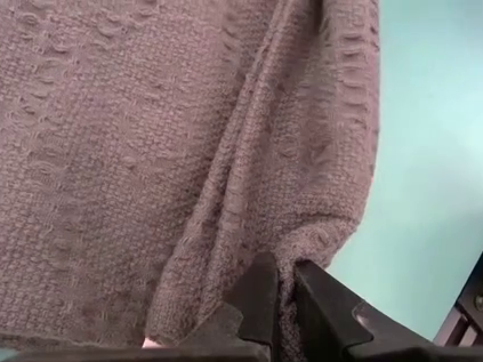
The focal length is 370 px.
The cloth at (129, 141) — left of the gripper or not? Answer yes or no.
yes
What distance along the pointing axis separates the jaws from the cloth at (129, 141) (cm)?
2.7
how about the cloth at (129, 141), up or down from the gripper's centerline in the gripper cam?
up
